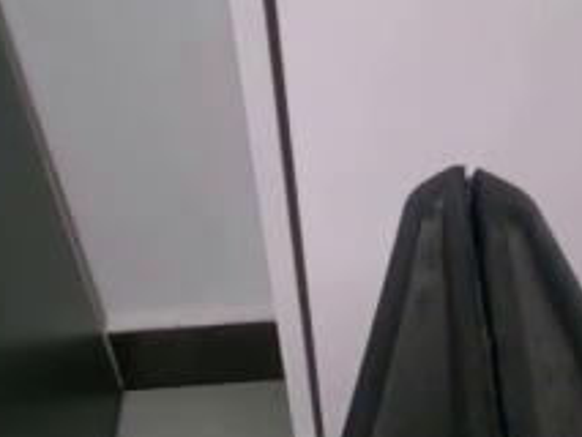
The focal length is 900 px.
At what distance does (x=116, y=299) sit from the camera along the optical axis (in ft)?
2.294

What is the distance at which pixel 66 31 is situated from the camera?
0.552m

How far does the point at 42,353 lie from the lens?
575 millimetres

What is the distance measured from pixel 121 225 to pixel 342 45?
0.420 meters

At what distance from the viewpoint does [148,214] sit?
0.647m

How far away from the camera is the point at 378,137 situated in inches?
11.03

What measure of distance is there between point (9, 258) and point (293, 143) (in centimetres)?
30.0

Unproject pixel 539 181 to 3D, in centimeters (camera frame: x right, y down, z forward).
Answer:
(8.3, -1.2, 29.2)

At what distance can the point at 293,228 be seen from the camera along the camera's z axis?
1.020ft

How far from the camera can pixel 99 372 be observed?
0.690 metres

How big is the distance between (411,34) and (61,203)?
0.423 metres

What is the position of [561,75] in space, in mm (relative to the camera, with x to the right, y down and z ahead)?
(82, -43, 264)

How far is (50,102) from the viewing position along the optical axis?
0.586m

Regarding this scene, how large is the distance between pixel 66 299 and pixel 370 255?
1.202 ft

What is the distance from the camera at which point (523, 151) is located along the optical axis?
284 millimetres

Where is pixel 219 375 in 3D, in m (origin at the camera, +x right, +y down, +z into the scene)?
(-0.056, 0.130, 0.746)

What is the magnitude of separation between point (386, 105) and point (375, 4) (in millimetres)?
34
